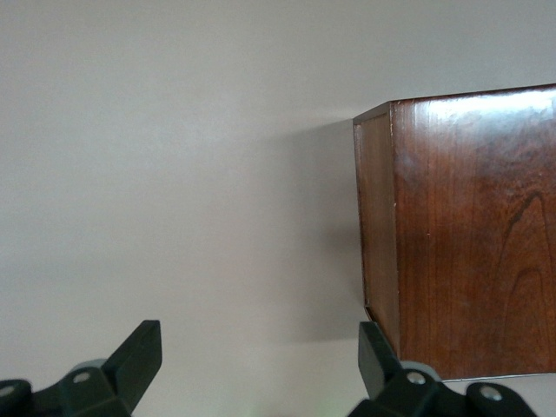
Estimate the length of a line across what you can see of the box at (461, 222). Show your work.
Real size ≈ 33.9 cm
Edge pixels: (453, 95), (471, 377)
Apparent size = √((471 − 453)² + (377 − 95)²) = 283 px
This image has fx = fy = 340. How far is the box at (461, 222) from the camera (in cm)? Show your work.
Depth = focal length × real size ÷ apparent size = 340 × 33.9 ÷ 283 = 40.7 cm
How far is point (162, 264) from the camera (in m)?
0.621
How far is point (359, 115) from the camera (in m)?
0.529
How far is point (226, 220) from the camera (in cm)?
60.5
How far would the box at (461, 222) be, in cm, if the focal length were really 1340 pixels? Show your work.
Depth = focal length × real size ÷ apparent size = 1340 × 33.9 ÷ 283 = 160.5 cm
